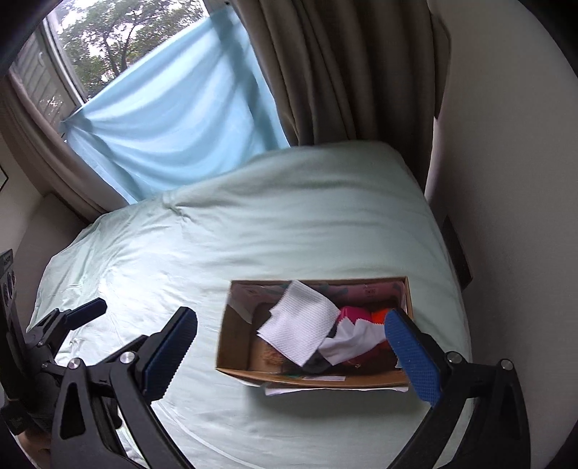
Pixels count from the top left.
Pixel <325, 402> and pixel <444, 146>: how much farther off is the second one? I need it in metres. Round it. Reply in plain English.
0.20 meters.
How far off is pixel <247, 201> from pixel <357, 236>? I need it in metres. Round it. Reply in plain English.
0.35 meters or so.
What is the Euclidean distance between pixel <325, 402> and pixel <215, 297>? I need it in metres. Round it. Reply in plain English.
They're about 0.35 meters apart.
Distance of pixel <379, 387> relative to pixel <454, 205>? I need it in metres. Round it. Reply in plain English.
Roughly 0.61 meters in a straight line.
What distance is pixel <247, 201> from the camera at? I need it in metres. Round it. Reply in plain English.
0.65 meters or so.
Depth of pixel <379, 387> from the viewer? I need it in metres. Round it. Reply in plain English.
0.24 meters, roughly.
